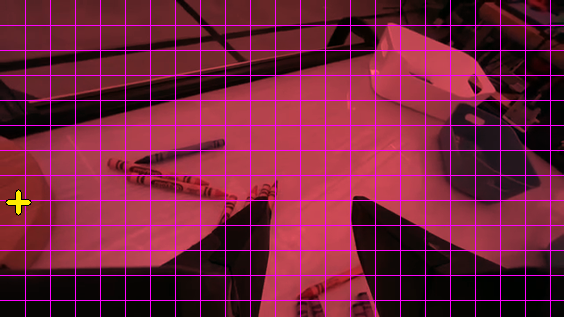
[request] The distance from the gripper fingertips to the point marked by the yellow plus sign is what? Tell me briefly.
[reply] My estimate: 19.9 cm.
